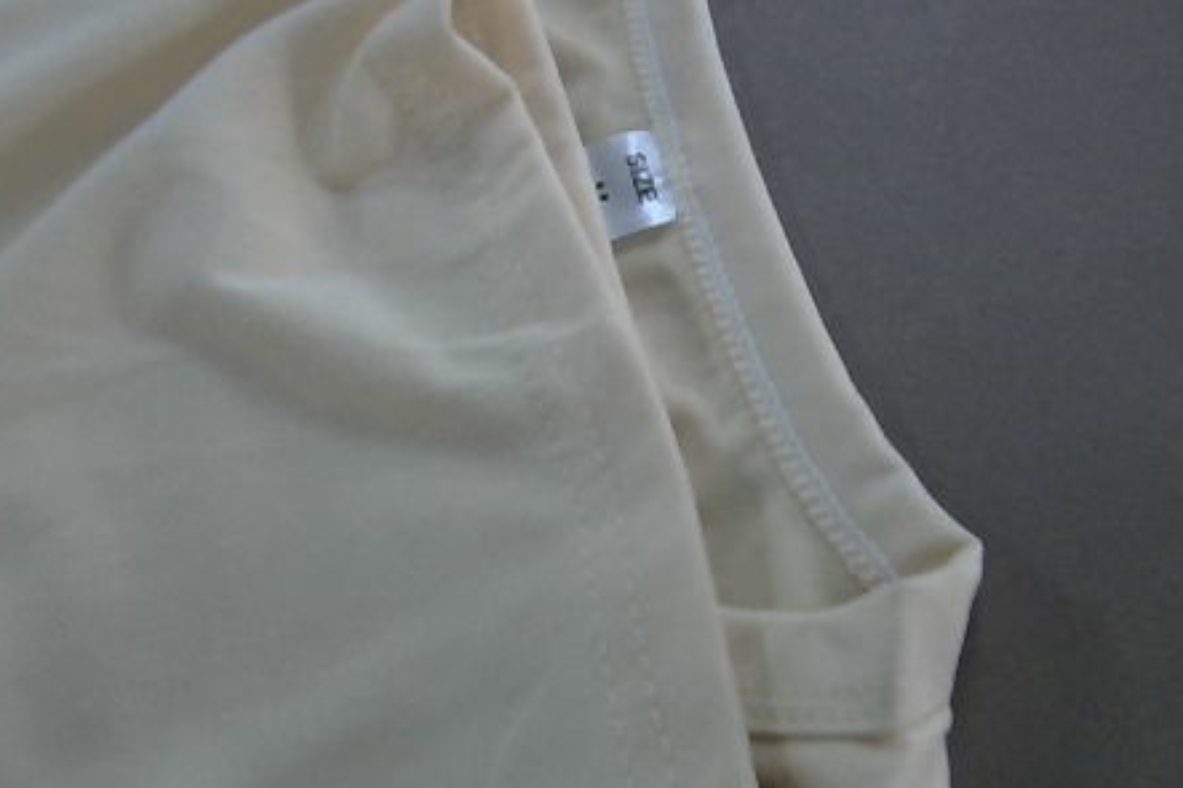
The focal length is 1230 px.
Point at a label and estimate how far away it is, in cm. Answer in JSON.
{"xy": [634, 196], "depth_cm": 21.2}
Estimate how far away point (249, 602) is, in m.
0.188
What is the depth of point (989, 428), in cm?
18.8
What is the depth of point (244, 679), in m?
0.183
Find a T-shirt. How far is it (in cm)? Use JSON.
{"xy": [385, 597], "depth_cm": 18.7}
